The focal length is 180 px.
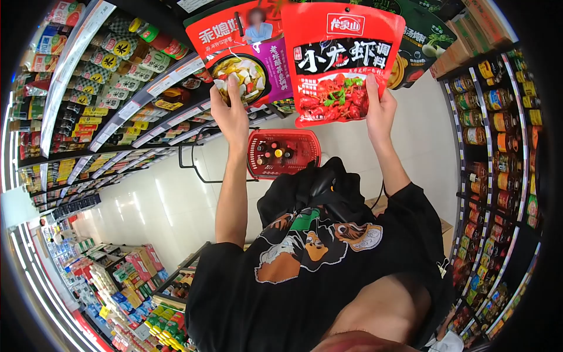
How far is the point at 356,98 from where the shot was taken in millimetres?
293

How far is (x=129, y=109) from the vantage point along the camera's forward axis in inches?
16.35

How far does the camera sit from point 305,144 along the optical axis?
1.320 meters

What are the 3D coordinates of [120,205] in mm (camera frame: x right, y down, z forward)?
(-4443, 986, 3669)

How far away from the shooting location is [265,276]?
0.787 feet

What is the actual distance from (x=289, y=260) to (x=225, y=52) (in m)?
0.370

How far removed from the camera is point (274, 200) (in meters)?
0.528

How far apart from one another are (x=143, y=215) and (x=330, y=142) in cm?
458.2

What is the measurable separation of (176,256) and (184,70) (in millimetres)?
2188

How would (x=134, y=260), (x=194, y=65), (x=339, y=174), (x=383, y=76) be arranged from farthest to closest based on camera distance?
(x=134, y=260) → (x=339, y=174) → (x=194, y=65) → (x=383, y=76)

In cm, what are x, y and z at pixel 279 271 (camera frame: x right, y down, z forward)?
(0.6, 15.1, 24.0)

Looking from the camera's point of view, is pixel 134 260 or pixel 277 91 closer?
pixel 277 91

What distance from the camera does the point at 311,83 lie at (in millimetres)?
272

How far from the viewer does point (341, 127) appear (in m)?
1.211

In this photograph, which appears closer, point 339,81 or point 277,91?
point 339,81

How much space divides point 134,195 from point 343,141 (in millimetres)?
4749

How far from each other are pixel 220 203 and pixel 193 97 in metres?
0.549

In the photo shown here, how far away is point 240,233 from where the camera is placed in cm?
40.9

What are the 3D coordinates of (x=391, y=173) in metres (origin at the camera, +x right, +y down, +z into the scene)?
(0.244, 0.006, 0.319)

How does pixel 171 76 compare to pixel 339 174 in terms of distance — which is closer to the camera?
pixel 171 76

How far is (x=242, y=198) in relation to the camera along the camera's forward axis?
40.0cm

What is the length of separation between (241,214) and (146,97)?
44.8 centimetres

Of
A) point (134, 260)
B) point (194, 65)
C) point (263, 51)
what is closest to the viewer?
point (263, 51)
